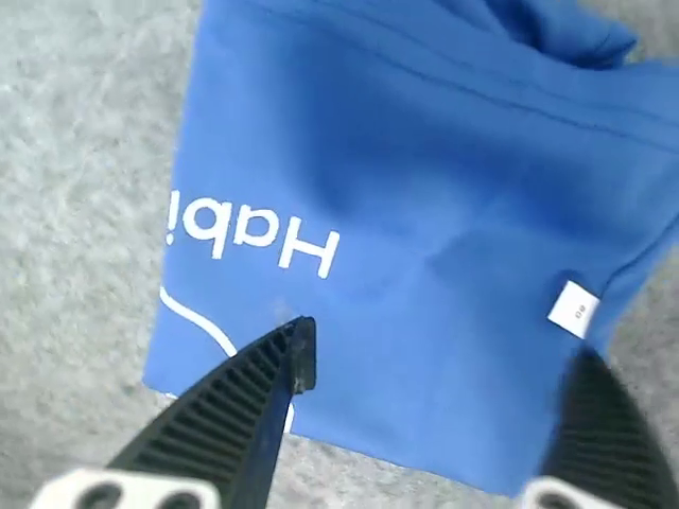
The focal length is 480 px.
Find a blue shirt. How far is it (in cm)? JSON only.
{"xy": [424, 192], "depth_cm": 16.5}
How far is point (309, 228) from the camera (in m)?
0.173
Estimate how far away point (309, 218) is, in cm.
17.2
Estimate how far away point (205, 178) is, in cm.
17.0
